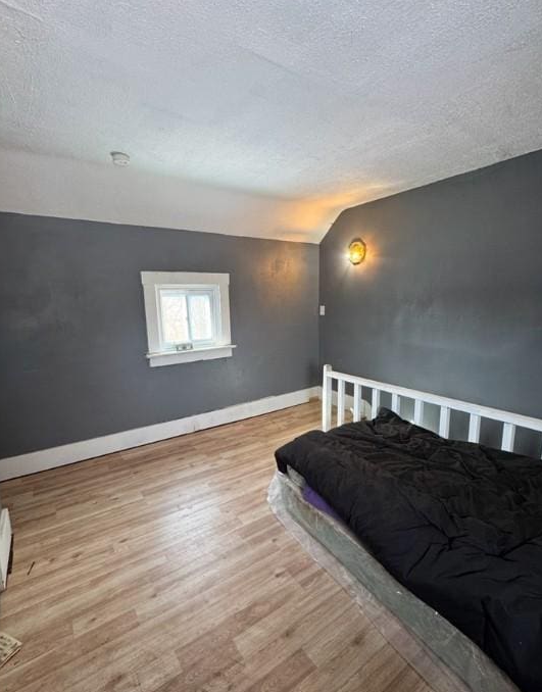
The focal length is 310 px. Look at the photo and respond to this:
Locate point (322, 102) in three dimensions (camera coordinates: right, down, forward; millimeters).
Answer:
(254, -1225, 1637)

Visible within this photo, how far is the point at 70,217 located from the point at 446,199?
3139mm

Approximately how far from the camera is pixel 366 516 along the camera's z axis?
1.44 metres

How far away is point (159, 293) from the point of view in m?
3.06

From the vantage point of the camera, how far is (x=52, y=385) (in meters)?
2.62

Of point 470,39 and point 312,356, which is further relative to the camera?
point 312,356

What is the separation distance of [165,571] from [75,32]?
7.85ft

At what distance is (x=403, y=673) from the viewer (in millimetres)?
1171

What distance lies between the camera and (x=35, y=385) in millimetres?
2548

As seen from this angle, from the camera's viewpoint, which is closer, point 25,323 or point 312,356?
point 25,323

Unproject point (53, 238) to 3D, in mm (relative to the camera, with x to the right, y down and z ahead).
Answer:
(-1758, -862, 2527)

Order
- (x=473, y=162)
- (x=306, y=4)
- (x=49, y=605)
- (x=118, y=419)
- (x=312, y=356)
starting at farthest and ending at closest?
(x=312, y=356), (x=118, y=419), (x=473, y=162), (x=49, y=605), (x=306, y=4)

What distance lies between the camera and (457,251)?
272 cm

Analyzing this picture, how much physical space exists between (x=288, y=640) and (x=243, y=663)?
8.0 inches

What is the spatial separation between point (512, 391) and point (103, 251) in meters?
3.53

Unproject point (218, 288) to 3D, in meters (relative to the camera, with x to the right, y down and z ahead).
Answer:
(-0.56, -0.60, 3.35)

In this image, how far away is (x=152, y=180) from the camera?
253 centimetres

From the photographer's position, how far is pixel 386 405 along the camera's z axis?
3413mm

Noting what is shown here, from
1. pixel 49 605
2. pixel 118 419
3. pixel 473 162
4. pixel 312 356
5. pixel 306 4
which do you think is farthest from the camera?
pixel 312 356

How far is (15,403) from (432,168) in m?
3.82

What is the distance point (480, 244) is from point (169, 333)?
2.85 m

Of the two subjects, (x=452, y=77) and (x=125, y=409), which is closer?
(x=452, y=77)

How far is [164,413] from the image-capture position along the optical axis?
10.4 feet
